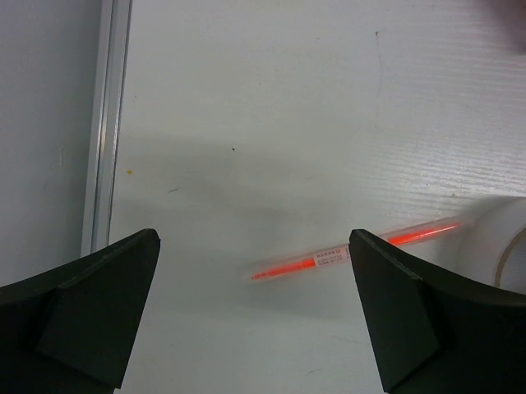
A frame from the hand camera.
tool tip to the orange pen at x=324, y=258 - 0.082 metres
